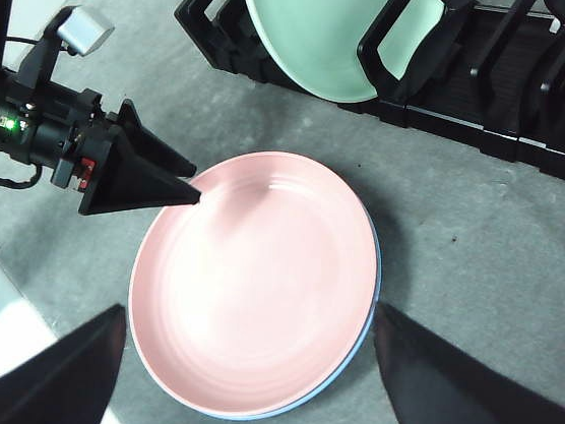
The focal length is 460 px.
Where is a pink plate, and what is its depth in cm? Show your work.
Pixel: (256, 281)
Edge pixels: (158, 383), (351, 190)
Apparent span = √((351 - 158)² + (383 - 190)²) = 273 px
Physical span ≈ 19.8 cm
Depth = focal length · physical span / apparent span = 460 · 19.8 / 273 = 33.4 cm
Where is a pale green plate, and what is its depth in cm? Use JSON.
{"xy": [313, 11], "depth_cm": 33.9}
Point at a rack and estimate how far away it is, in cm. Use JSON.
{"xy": [482, 81], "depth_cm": 28.2}
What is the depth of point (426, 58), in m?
0.359
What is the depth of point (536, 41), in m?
0.340
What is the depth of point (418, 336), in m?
0.099
